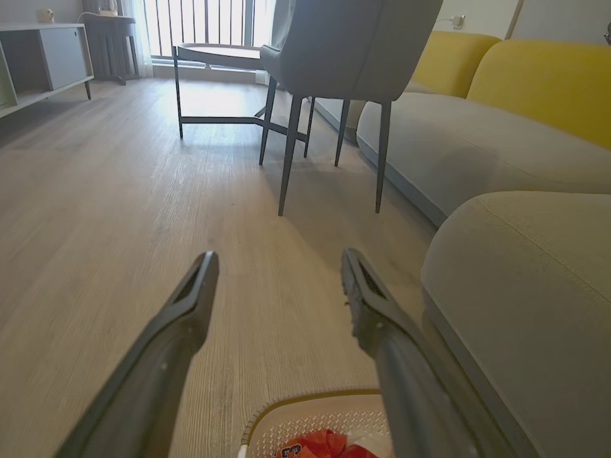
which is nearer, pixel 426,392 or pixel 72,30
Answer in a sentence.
It looks like pixel 426,392 is nearer.
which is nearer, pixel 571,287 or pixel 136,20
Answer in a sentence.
It looks like pixel 571,287 is nearer.
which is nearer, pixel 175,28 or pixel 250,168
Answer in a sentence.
It looks like pixel 250,168 is nearer.
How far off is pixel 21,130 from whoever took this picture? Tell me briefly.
Around 1.65m.
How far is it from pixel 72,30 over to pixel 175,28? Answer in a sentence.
It's about 1.69m.
